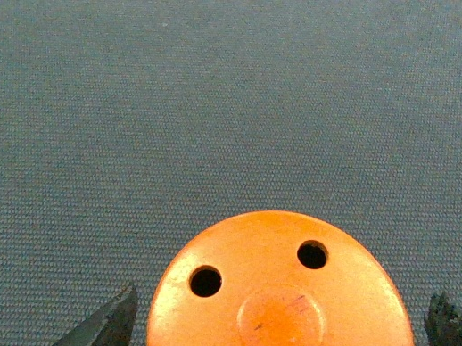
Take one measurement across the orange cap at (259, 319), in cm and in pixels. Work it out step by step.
True span ≈ 5.6 cm
Edges: (149, 319), (408, 319)
Span in the image = 408 - 149 = 259 px
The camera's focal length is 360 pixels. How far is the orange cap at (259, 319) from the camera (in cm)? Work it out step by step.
Depth = focal length · true span / span in the image = 360 · 5.6 / 259 = 7.8 cm
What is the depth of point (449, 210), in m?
0.164
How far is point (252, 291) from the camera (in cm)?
7.4
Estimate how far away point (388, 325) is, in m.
0.075
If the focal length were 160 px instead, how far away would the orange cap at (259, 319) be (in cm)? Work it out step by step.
Depth = focal length · true span / span in the image = 160 · 5.6 / 259 = 3.5 cm
